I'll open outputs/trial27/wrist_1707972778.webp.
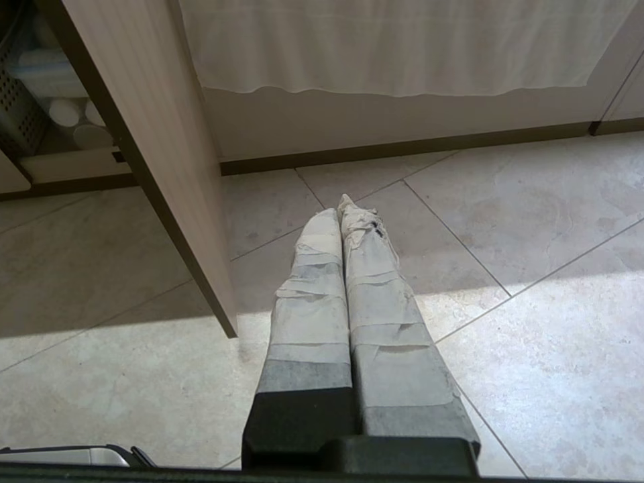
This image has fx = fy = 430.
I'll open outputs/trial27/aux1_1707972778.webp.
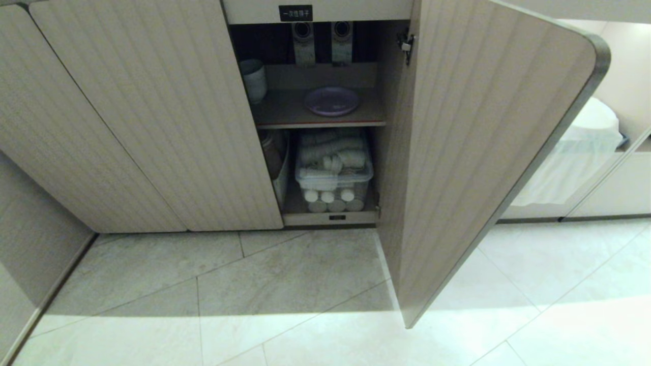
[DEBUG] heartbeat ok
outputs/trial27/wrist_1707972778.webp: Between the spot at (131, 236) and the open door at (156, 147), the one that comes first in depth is the open door at (156, 147).
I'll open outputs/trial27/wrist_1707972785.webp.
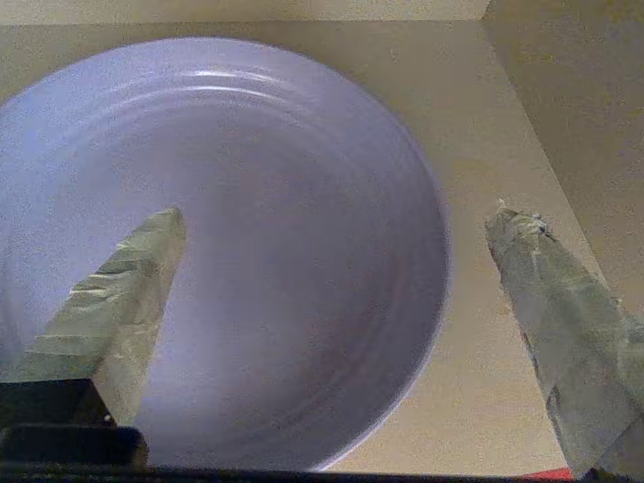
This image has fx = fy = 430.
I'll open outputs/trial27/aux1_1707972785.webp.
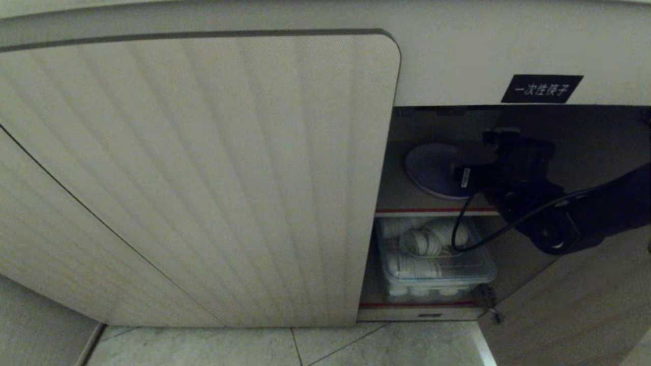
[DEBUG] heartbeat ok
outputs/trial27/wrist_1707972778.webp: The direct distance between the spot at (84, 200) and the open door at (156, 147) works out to 678 millimeters.
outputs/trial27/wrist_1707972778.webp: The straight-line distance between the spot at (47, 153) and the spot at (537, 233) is 1053 millimeters.
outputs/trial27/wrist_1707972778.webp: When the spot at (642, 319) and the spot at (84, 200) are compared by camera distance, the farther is the spot at (84, 200).
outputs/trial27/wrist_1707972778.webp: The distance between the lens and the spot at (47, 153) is 916 millimeters.
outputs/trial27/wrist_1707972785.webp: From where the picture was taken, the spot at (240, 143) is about 226 millimeters away.
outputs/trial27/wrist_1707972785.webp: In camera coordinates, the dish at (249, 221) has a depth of 210 millimeters.
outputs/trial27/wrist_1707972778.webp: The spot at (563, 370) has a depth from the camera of 734 millimeters.
